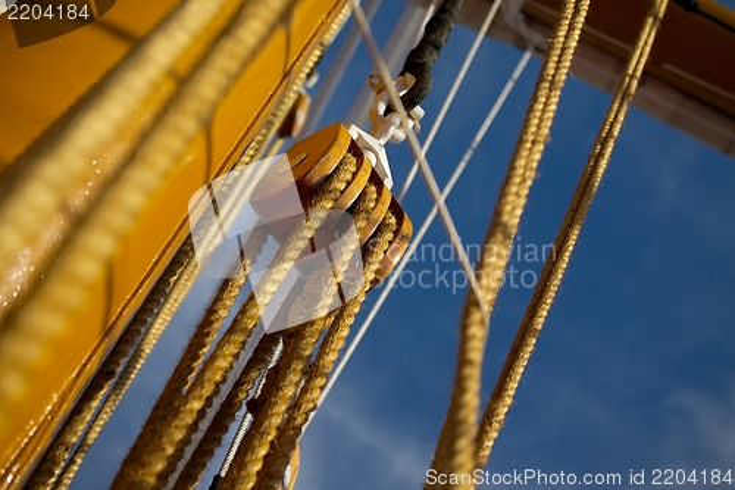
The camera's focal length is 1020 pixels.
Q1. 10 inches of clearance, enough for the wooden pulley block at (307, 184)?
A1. yes

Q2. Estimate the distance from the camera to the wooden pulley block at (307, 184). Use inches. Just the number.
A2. 45.4

